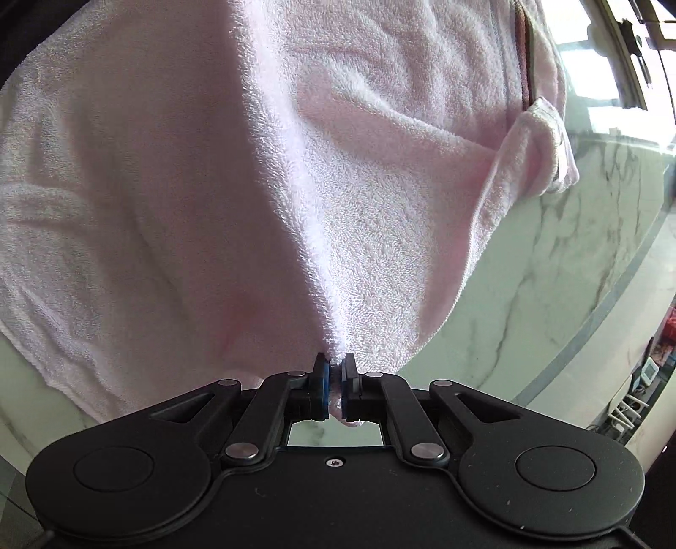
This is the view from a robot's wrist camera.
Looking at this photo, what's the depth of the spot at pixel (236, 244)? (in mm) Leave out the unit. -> 164
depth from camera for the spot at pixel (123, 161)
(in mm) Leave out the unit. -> 147
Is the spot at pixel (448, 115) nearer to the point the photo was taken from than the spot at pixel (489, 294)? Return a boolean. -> true
